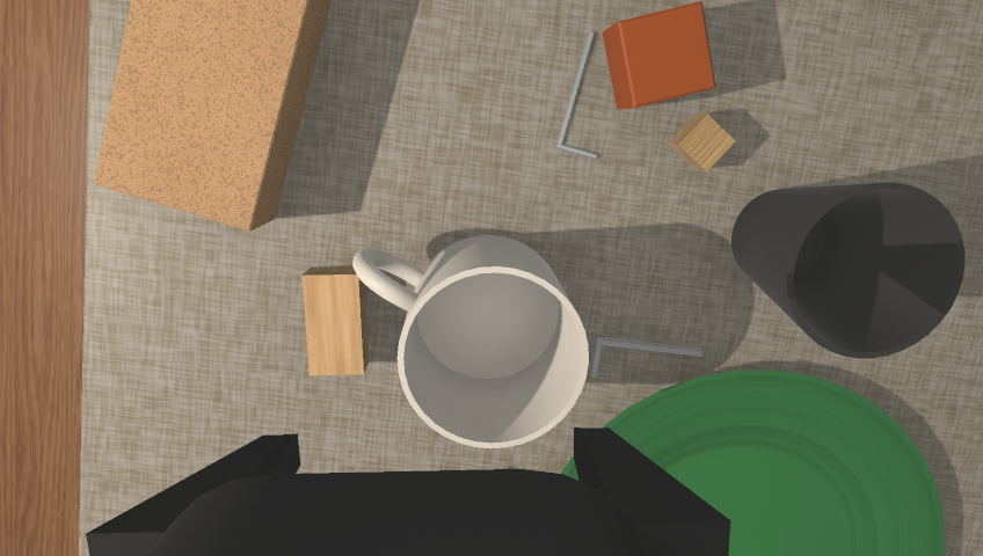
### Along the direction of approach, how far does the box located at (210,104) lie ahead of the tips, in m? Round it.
Along where the gripper points, the separation between its tips and the box located at (210,104) is 0.19 m.

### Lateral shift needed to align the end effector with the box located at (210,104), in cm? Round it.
The sideways correction needed to align the end effector with the box located at (210,104) is 12 cm left.

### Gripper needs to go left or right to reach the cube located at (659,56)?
The cube located at (659,56) is positioned to the gripper's right.

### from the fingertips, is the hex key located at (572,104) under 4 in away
No.

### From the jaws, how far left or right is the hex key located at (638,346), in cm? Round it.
Centering the tool tip on the hex key located at (638,346) calls for a sideways translation of 10 cm right.

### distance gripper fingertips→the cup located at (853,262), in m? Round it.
Straight-line range from the fingertips to the cup located at (853,262): 0.30 m.

